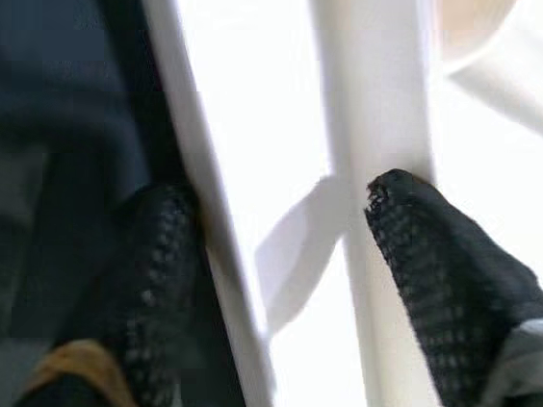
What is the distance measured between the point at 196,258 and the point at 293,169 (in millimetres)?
35

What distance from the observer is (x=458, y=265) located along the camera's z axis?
0.215ft

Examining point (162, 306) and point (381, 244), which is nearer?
point (162, 306)

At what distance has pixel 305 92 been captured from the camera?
102mm

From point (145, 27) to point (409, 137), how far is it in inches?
2.73

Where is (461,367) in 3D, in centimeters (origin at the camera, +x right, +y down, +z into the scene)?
(3.1, 2.7, 6.6)

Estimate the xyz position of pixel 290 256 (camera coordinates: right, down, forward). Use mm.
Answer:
(5, 14, 107)

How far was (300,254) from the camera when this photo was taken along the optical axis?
11.0 centimetres

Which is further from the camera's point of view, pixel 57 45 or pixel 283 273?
pixel 283 273

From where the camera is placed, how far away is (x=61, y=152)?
0.09m

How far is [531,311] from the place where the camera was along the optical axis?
0.06 m

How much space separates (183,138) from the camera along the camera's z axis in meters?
0.09

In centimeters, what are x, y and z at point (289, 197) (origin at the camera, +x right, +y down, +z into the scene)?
(0.5, -0.2, 10.3)

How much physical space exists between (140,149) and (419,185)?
0.07 meters

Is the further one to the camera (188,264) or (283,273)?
(283,273)

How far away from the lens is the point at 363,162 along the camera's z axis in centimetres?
11.2

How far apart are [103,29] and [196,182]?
38mm

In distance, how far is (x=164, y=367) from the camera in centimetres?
6.7

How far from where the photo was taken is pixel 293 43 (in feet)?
0.32

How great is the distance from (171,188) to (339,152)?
49 millimetres

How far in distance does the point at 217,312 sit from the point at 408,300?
48mm
